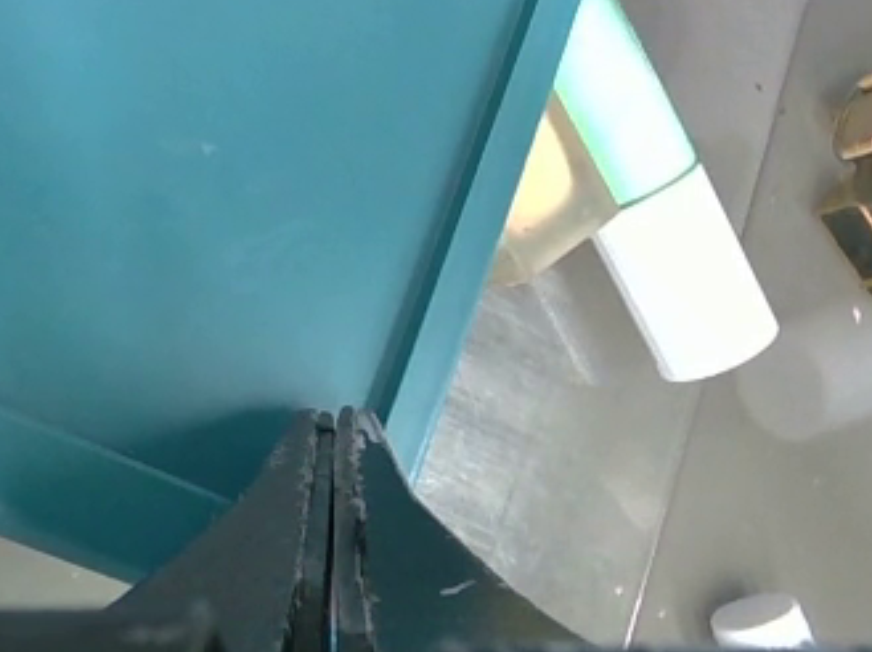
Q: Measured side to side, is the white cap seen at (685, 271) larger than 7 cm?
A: No
